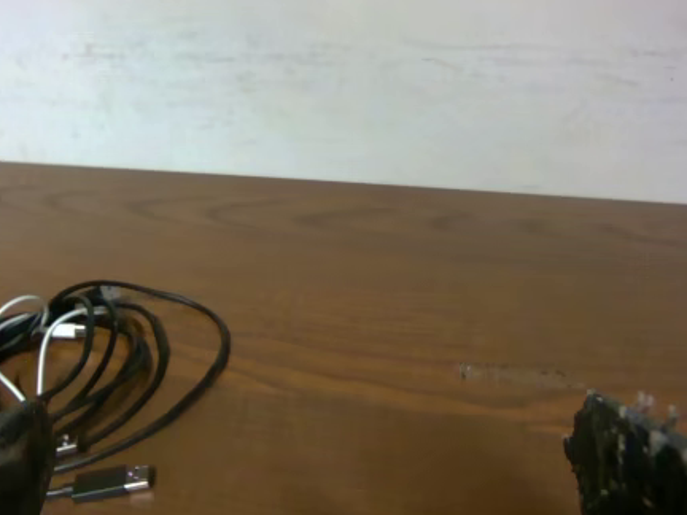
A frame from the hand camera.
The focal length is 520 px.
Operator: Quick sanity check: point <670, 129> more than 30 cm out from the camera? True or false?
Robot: True
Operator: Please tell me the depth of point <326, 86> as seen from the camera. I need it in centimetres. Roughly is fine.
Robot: 57 cm
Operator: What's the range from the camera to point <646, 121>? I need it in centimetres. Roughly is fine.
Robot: 55 cm
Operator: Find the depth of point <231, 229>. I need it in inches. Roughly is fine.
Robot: 20 in
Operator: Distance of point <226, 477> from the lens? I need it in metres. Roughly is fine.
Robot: 0.27 m
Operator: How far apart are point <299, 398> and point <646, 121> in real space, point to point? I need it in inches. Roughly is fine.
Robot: 18 in
